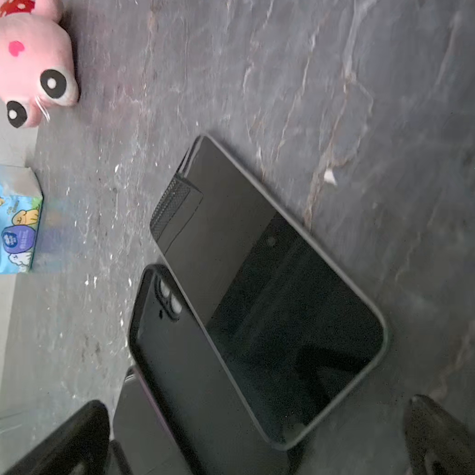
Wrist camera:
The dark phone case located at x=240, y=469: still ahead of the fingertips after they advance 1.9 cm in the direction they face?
Yes.
